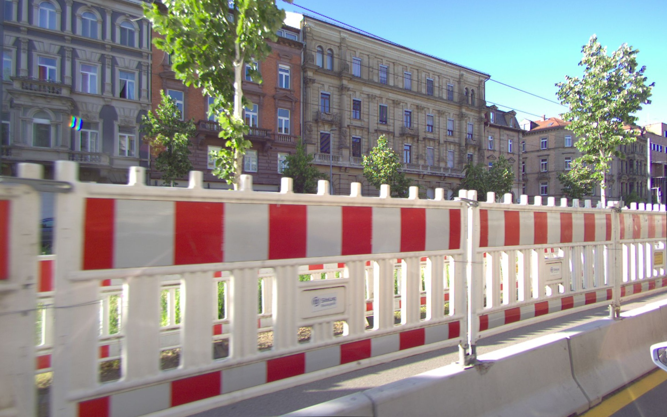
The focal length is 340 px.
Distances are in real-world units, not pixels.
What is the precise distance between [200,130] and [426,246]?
87.6 ft

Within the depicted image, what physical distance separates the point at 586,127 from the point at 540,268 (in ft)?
18.0

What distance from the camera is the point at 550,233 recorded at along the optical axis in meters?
2.88

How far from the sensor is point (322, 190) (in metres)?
32.7

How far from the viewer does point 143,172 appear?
24890 mm

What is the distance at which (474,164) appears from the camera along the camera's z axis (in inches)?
1425

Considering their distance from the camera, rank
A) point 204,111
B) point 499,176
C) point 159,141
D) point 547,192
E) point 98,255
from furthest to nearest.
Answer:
point 547,192 → point 499,176 → point 159,141 → point 204,111 → point 98,255

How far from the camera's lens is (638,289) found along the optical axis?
372cm

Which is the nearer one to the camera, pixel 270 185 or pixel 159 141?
pixel 159 141

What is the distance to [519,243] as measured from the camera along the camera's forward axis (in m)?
2.62

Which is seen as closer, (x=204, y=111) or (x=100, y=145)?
(x=204, y=111)

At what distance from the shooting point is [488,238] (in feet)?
7.73

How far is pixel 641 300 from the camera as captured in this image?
6.08 metres

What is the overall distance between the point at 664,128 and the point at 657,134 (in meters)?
4.06

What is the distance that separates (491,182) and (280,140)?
1742 centimetres

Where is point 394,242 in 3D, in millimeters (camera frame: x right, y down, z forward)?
(327, 170, 1916)

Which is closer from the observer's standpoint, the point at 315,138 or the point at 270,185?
the point at 270,185

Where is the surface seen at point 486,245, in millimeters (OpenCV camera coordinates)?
(1053, 230, 2400)

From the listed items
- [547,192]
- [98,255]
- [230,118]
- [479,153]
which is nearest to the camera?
[98,255]

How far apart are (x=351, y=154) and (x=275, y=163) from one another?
1111 cm

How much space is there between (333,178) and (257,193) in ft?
25.3

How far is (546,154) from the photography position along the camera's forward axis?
5720 cm

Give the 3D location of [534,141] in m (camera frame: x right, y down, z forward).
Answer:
(34.11, -11.37, 58.67)
